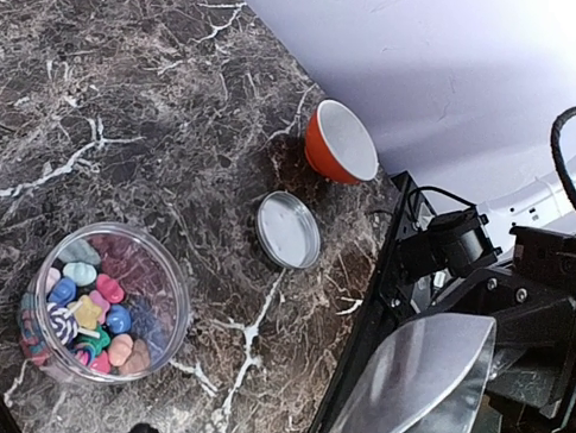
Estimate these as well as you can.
Tell me if the spot at pixel column 160, row 121 is farther away than the spot at pixel column 447, row 164.
a. No
b. Yes
a

Distance of the spot at pixel column 330, row 71 from the lens?
a. 17.6 inches
b. 26.8 inches
c. 11.5 inches
d. 7.5 inches
b

Which is farther out, the spot at pixel column 274, row 262 or the spot at pixel column 516, row 94?
a. the spot at pixel column 274, row 262
b. the spot at pixel column 516, row 94
b

how far the spot at pixel column 516, row 94 from the spot at pixel column 447, row 164
a. 4.8 inches
b. 7.4 inches
c. 11.5 inches
d. 17.9 inches
b

Let me check the distance from the spot at pixel column 274, row 262 to the spot at pixel column 333, row 352.
a. 2.9 inches
b. 7.6 inches
c. 4.7 inches
c

Can you estimate how far the spot at pixel column 240, row 157 is from the spot at pixel column 330, row 71?
a. 13.0 inches
b. 53.9 inches
c. 26.4 inches
a

At what distance from the camera does the spot at pixel column 333, row 352 appear?
a. 7.7 inches
b. 16.8 inches
c. 36.7 inches
d. 3.6 inches
b

